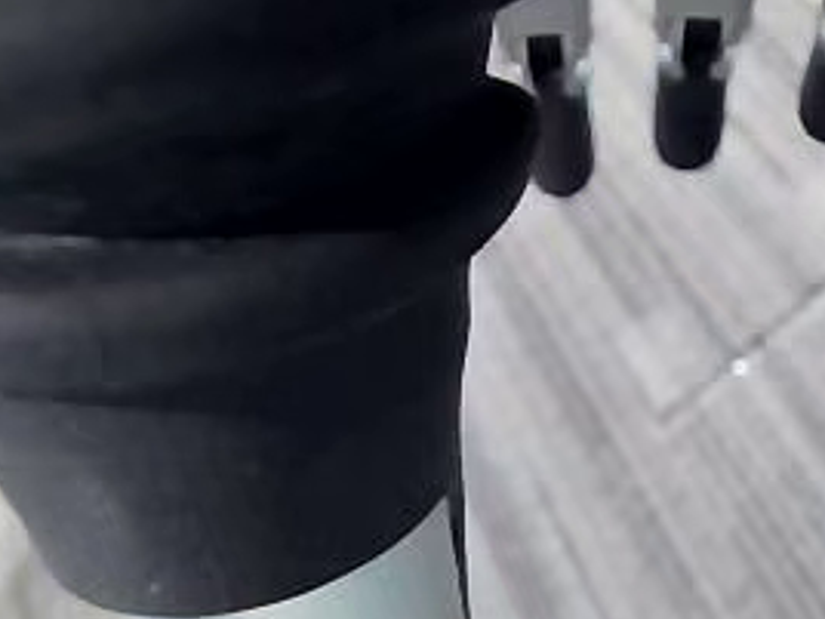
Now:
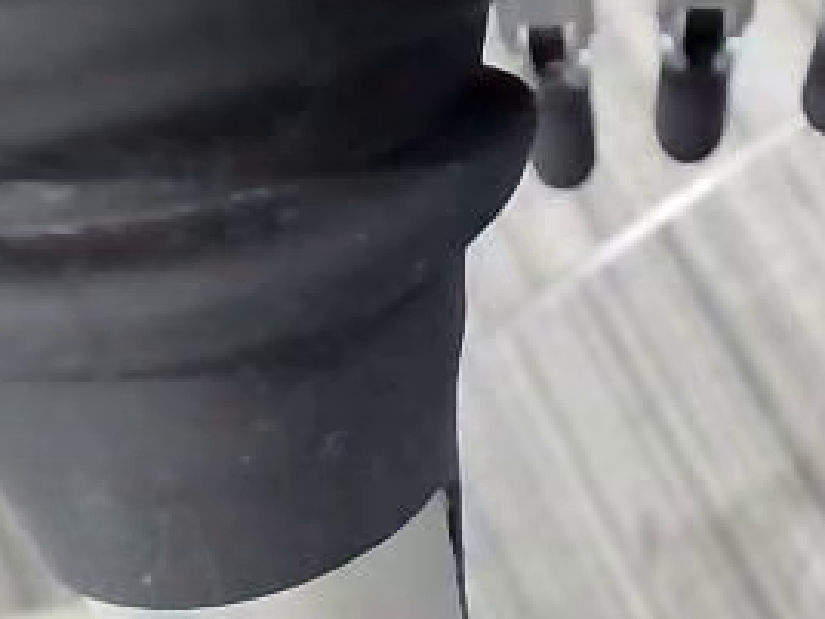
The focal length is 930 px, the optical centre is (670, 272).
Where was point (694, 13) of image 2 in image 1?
on the gripper
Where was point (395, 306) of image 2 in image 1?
on the gripper
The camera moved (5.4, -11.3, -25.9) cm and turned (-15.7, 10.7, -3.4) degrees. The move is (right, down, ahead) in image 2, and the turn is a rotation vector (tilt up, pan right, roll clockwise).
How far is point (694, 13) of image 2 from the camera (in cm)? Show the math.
Same point in image 1: it moves with the camera, so can't triangulate
Estimated depth ≈ 15.2 cm
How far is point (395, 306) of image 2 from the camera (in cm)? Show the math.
Same point in image 1: it moves with the camera, so can't triangulate
Estimated depth ≈ 6.2 cm
